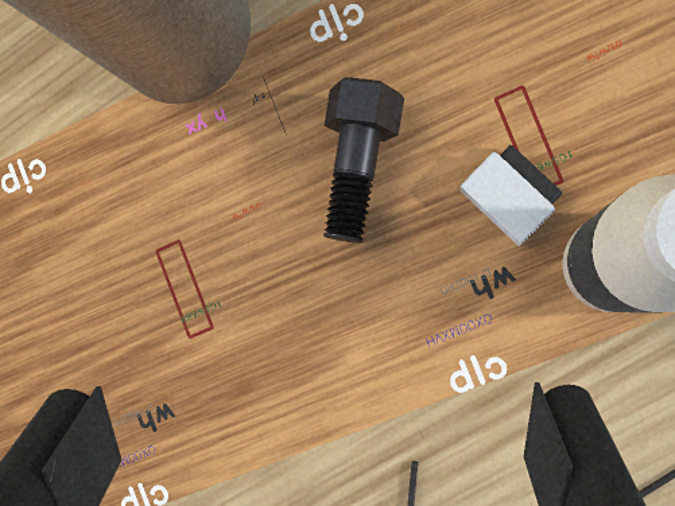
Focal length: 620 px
Work out how far the gripper fingertips are from the plug at (512, 193). In centimetres, please. Round it. 18 cm
Forward distance along the gripper's pointing direction, fingertips to the bolt at (357, 148)? In centimetres, please. Round it. 17 cm
find the forward offset of the bottle at (668, 244) from the fingertips along the gripper's axis
In centimetres, please. Round it. 5 cm
Fingertips to the point at (317, 397), what's the distance? In centimetres, please. Round it. 17 cm
Could you estimate how far the point at (240, 419) is from the camera? In centimetres, please. Round it. 32 cm
Estimate the vertical offset, in the gripper frame, from the end-effector axis to the bottle at (668, 244). In centimetres, please. Round it. up by 2 cm
